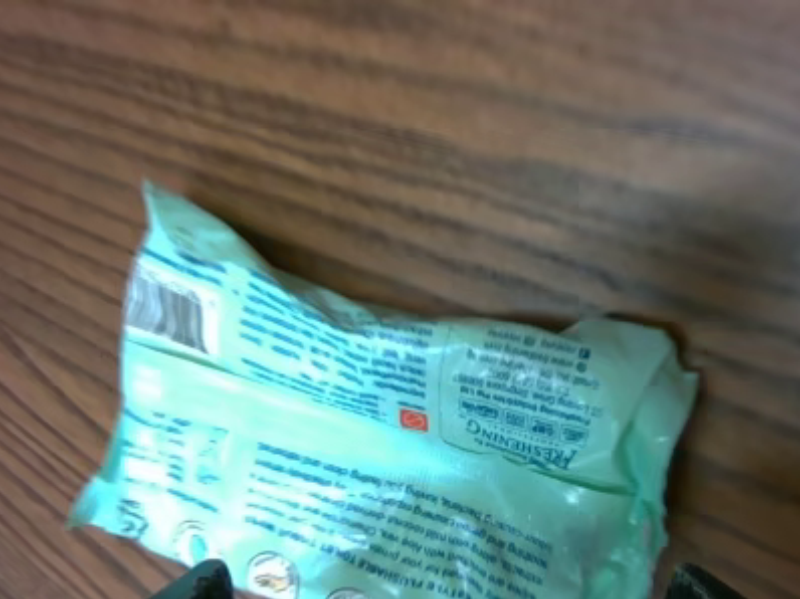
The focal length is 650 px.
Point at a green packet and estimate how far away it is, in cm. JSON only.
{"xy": [407, 461], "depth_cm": 12.0}
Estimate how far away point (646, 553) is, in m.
0.115
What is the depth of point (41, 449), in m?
0.185
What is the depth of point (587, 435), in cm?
11.2
